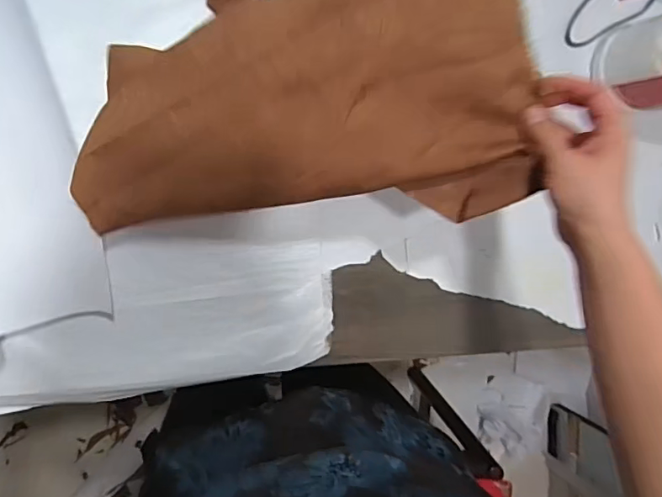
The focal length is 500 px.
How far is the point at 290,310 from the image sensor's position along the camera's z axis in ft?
2.087

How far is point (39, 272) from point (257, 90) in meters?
0.353

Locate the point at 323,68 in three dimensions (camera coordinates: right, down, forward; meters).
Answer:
(-0.007, -0.150, 0.405)

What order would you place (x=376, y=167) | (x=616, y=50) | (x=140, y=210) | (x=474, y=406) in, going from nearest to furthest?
(x=376, y=167) → (x=140, y=210) → (x=616, y=50) → (x=474, y=406)

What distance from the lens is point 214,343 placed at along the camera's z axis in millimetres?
630

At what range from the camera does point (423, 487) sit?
31.0 centimetres

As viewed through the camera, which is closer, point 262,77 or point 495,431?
point 262,77

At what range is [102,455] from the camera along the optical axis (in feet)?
4.451

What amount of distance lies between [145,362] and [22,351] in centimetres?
14.2

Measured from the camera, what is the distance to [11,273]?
0.522 m

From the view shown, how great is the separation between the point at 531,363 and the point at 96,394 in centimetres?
152.1

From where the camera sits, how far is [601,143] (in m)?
0.439

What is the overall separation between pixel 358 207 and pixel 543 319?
1.030 feet

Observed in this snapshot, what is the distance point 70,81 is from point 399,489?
0.517m

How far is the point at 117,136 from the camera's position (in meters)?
0.446

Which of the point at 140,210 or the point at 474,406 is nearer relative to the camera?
the point at 140,210

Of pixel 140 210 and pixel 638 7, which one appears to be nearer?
pixel 140 210

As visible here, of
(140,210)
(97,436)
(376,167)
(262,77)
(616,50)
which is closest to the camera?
(262,77)

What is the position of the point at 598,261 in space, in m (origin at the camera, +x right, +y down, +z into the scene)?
(0.209, 0.008, 0.430)

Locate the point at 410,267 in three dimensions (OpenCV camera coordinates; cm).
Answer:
(10.0, 2.1, 66.7)

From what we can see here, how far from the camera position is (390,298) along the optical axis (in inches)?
26.28

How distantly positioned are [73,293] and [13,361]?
9.8cm

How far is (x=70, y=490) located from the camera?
133.6cm
